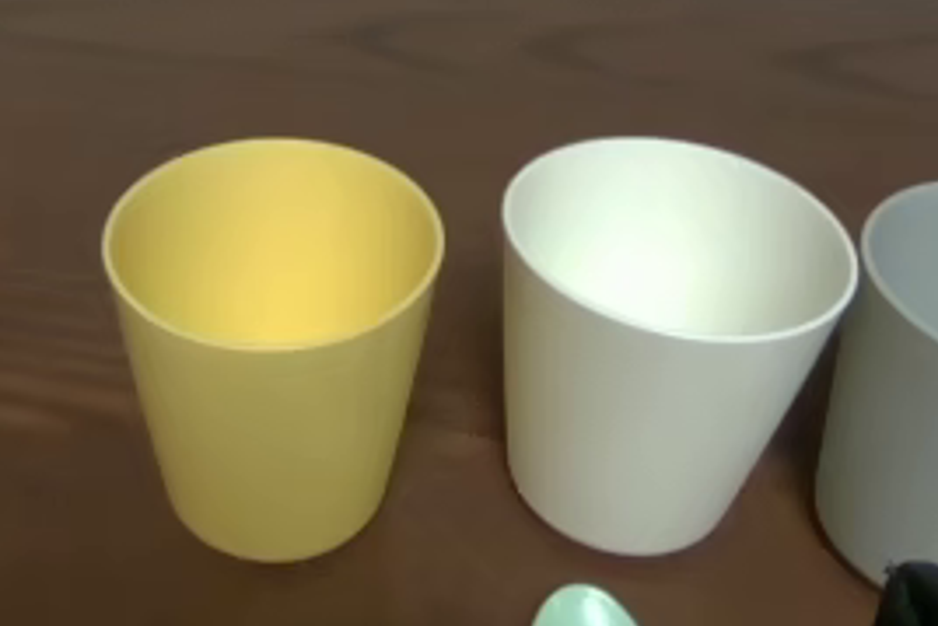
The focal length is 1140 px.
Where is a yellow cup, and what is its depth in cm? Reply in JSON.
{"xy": [274, 232], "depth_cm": 29.3}
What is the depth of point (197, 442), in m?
0.252
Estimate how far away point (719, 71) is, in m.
0.489
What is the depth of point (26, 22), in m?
0.525
